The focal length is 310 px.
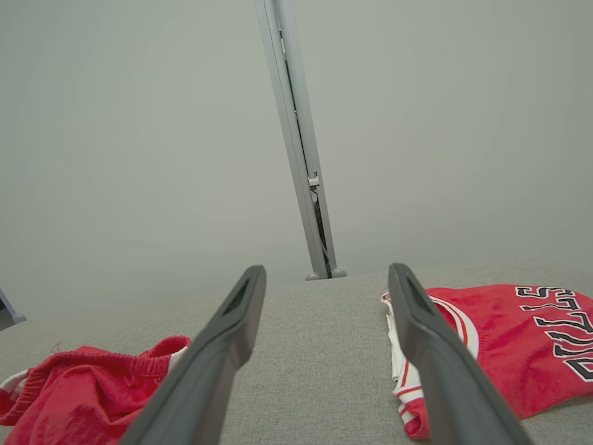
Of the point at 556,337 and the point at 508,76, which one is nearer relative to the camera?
the point at 556,337

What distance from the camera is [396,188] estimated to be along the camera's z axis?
707 millimetres

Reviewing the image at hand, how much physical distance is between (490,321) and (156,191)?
765 millimetres

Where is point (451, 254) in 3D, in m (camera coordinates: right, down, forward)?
(0.392, 0.081, 0.736)

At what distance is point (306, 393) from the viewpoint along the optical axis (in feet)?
0.88

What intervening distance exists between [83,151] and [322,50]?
23.96 inches

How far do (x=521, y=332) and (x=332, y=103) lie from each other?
0.57 m

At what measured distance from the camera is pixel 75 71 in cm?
72.4

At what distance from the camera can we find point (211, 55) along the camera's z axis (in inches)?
26.59

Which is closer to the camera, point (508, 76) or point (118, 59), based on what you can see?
point (508, 76)

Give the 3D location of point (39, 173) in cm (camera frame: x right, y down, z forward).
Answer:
(-64.7, -12.3, 81.7)

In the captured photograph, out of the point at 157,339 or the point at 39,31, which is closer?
the point at 157,339

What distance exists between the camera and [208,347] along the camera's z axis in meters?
0.07

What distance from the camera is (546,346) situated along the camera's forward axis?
0.23 meters

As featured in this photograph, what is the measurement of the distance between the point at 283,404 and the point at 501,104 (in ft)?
2.29

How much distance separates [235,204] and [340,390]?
579 mm

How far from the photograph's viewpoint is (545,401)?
200 millimetres

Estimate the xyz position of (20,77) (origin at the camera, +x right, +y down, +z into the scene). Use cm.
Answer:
(-63.0, -33.1, 74.4)

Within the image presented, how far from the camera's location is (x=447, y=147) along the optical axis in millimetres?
659

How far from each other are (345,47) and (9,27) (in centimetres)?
73.7

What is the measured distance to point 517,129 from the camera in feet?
2.04

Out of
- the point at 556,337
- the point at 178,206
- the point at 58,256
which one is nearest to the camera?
the point at 556,337

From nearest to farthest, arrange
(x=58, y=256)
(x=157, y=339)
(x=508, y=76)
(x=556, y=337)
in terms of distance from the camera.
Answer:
1. (x=556, y=337)
2. (x=157, y=339)
3. (x=508, y=76)
4. (x=58, y=256)
